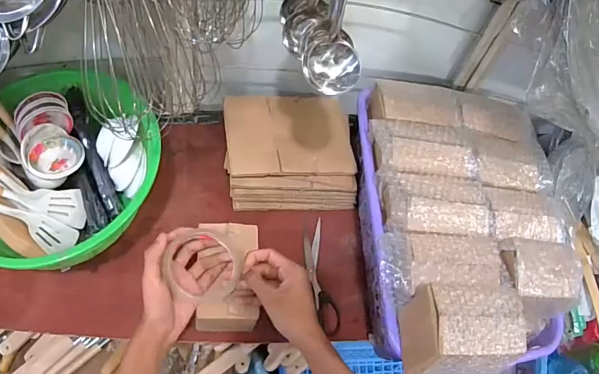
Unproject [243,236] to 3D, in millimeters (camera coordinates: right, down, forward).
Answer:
(-75, 67, 578)

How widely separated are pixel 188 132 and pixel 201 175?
92mm

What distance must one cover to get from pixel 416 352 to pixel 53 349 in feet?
2.604

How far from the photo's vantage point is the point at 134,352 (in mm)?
427

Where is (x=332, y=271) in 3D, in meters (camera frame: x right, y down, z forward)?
(0.055, 0.131, 0.677)

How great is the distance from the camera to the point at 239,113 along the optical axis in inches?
28.18

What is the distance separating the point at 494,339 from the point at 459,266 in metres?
0.108

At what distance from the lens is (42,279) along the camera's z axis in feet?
1.869

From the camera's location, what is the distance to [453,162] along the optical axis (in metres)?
0.583

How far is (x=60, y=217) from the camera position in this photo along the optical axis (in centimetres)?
56.1

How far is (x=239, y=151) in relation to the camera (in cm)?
67.2

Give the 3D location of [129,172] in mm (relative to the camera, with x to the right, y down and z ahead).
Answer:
(-255, -25, 619)

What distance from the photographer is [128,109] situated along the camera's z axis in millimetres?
620

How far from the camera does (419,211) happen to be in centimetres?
53.1

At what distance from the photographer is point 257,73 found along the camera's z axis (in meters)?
0.747

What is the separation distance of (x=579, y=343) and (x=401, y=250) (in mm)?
558
